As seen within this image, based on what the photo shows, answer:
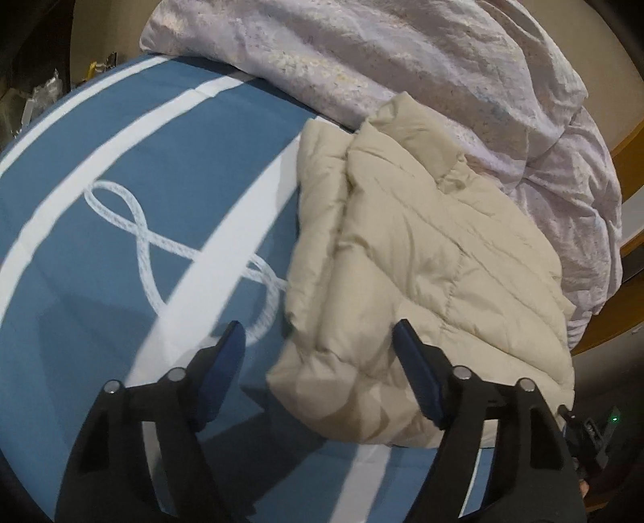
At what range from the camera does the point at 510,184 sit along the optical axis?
29.4cm

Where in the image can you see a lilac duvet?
(403,52)

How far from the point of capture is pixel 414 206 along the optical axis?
5.79 inches

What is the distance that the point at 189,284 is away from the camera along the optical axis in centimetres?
12.5

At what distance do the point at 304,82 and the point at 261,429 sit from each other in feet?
1.03

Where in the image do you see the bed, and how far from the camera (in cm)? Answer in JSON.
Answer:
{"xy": [121, 169], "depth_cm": 12.7}

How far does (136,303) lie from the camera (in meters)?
0.10

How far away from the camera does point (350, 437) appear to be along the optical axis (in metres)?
0.10

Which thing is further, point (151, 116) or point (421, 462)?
point (151, 116)

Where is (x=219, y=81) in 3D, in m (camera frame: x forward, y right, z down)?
(0.215, -0.118, -0.213)

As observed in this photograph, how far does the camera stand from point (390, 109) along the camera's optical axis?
17.8 cm

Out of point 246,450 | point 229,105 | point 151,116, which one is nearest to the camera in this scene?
point 246,450

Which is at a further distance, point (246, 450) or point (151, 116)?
point (151, 116)

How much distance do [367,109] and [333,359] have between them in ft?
0.86

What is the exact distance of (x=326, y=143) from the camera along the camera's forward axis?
16.8cm

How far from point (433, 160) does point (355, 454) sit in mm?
235

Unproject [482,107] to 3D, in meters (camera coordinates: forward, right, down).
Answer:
(0.214, 0.202, -0.195)

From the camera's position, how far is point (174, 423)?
49 mm

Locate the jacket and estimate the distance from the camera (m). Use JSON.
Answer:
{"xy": [423, 250], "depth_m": 0.137}

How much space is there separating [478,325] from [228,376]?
5.77 inches
